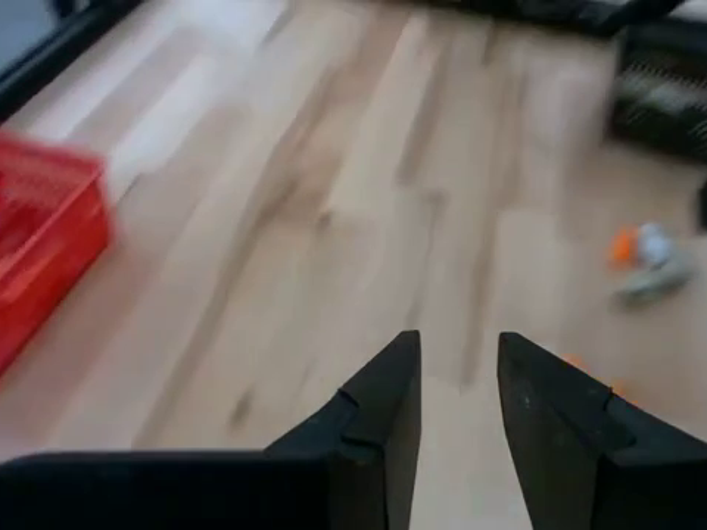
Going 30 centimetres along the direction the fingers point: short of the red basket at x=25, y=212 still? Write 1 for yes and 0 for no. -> 0
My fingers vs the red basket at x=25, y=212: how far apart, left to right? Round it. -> 11 inches to the left
